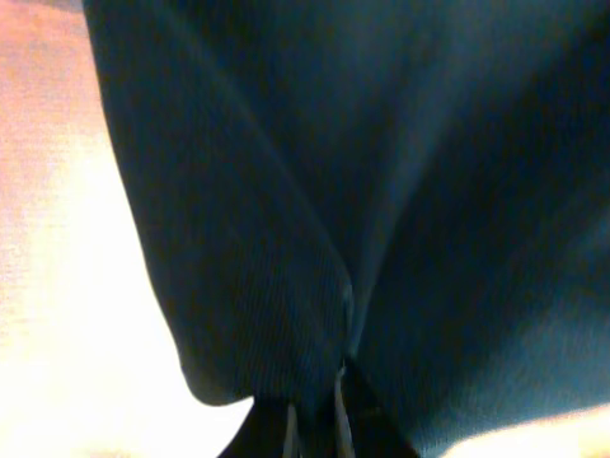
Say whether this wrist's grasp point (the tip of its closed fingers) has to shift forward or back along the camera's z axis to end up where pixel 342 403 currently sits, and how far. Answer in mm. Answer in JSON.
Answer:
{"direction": "back", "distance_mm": 28}

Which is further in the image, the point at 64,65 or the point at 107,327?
the point at 107,327

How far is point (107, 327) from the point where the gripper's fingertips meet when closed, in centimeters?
17.4

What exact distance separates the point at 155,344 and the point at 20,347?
6.8cm

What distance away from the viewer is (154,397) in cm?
25.3

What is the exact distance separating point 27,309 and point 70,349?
0.031 m

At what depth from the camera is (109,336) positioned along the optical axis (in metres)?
0.231

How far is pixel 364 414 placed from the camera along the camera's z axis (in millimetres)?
64

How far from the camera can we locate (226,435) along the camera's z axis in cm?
27.6

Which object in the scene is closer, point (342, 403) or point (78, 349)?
point (342, 403)

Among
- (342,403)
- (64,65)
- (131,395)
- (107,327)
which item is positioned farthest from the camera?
(131,395)

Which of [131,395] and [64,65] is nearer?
[64,65]

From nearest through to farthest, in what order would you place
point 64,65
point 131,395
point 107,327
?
point 64,65
point 107,327
point 131,395

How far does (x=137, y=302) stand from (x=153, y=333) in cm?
2.2

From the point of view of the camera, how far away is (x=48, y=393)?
23.7cm

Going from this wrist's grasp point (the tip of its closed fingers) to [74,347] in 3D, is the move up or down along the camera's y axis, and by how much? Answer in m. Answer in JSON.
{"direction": "down", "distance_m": 0.032}

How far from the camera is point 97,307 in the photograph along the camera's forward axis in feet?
0.730

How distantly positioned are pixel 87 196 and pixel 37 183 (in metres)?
0.021

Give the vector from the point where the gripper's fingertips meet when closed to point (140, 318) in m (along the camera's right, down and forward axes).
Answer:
(-0.093, 0.016, 0.135)

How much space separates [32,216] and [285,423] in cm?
18.9

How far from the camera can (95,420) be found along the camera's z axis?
9.88 inches

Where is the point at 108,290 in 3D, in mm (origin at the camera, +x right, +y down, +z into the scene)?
(-104, 33, 220)

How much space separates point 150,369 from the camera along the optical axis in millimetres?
245

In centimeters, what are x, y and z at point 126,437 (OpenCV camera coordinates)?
(-11.2, 13.0, 26.0)

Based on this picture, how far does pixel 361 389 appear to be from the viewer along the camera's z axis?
73 millimetres

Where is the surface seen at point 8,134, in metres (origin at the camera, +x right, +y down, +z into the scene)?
(-0.130, -0.042, 0.183)
